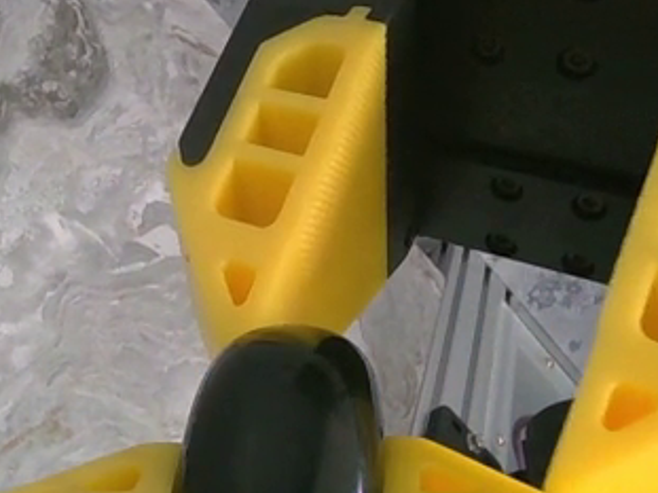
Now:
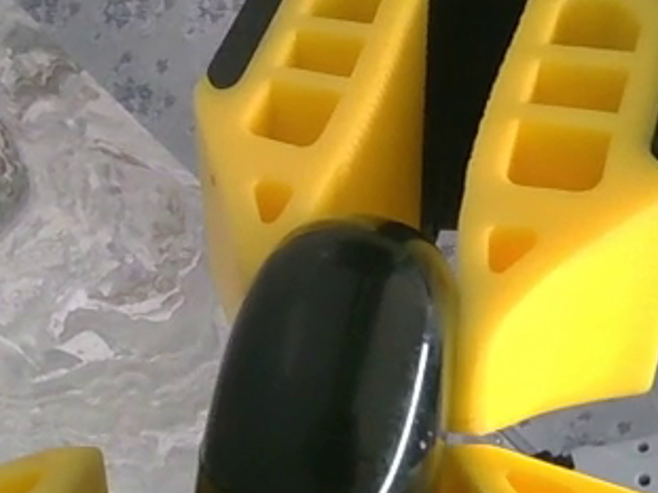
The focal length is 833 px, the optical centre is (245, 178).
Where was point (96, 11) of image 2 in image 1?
out of view
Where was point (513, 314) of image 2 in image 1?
moved
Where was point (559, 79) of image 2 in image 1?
moved
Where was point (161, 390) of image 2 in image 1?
hidden
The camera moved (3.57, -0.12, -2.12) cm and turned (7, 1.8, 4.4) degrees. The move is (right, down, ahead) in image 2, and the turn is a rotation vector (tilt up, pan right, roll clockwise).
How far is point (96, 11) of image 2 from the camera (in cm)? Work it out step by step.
Match in image 1: out of view, so can't triangulate
Depth by eye ≈ 73.1 cm
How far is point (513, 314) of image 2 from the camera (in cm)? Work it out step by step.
Match in image 1: it moved, so can't triangulate
Depth by eye ≈ 8.1 cm
